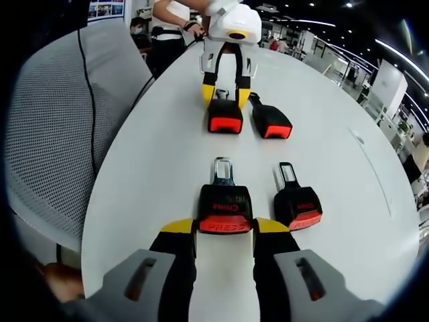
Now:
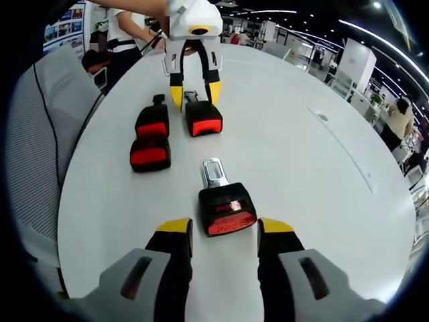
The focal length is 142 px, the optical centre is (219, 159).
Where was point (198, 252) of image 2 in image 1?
hidden
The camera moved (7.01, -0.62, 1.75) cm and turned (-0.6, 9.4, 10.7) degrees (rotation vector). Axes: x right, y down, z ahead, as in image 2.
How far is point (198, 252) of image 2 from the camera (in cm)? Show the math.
Match in image 1: hidden, so can't triangulate
Estimated depth ≈ 11.7 cm
